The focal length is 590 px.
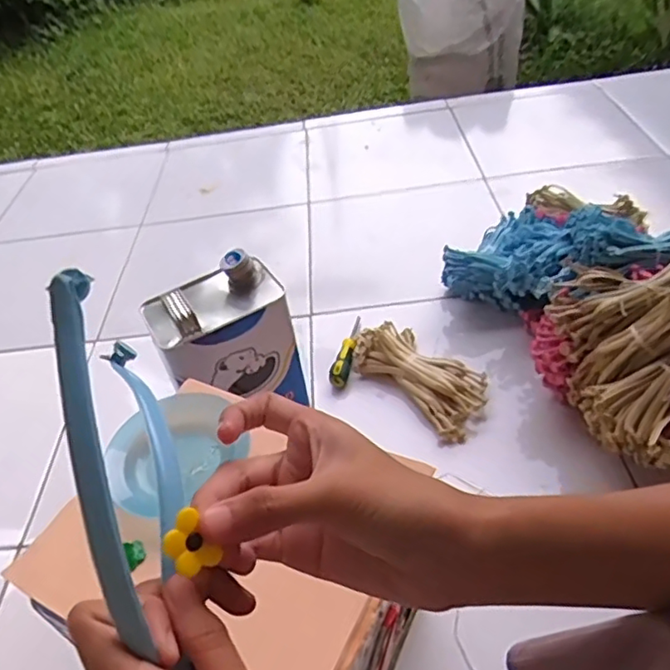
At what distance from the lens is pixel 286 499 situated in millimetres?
221

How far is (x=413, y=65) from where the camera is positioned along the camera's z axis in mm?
1776

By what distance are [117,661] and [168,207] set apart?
5.277ft

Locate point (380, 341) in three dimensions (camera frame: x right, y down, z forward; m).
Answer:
(0.067, 0.010, 0.874)

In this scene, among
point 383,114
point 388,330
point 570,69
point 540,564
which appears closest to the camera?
point 540,564

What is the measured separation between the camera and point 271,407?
277 mm

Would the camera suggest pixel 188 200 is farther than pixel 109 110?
No

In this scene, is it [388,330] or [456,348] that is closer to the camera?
[388,330]

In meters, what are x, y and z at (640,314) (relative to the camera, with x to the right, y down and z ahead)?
(0.364, -0.025, 0.717)

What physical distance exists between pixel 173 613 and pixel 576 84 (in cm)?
158.7

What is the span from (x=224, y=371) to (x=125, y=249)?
0.72 metres

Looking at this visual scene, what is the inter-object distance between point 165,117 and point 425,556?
233.1cm

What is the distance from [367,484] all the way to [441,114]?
1467 millimetres

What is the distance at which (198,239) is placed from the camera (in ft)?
4.48

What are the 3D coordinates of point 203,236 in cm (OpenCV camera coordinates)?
(-30.7, -23.1, 135.9)

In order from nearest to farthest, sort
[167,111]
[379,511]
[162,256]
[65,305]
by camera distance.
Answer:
[65,305] → [379,511] → [162,256] → [167,111]

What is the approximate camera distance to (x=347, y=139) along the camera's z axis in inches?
59.85

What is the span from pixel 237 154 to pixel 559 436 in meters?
1.13

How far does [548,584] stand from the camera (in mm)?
256

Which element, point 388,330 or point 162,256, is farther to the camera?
point 162,256

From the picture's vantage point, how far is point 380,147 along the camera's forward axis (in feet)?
5.15

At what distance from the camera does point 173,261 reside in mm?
1389

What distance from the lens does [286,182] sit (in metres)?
1.60
